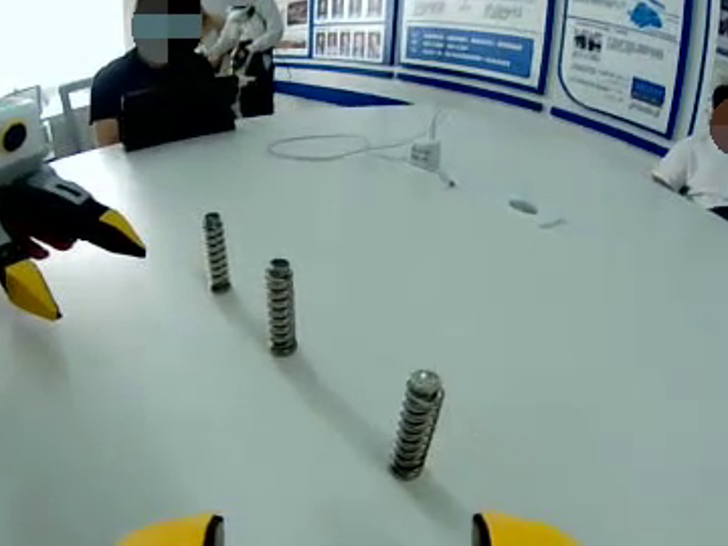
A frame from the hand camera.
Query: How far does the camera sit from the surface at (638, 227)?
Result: 50.6 cm
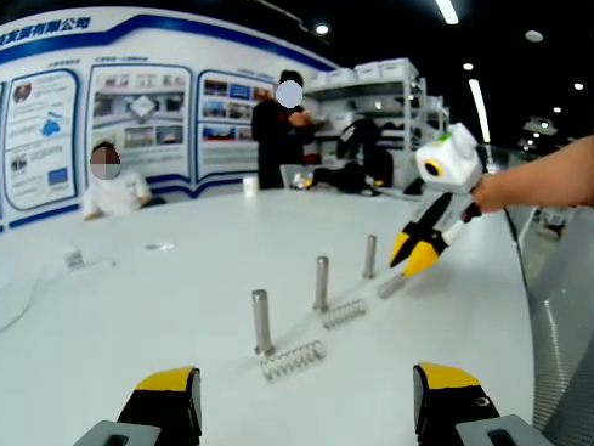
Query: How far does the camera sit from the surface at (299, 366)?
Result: 17.8 cm
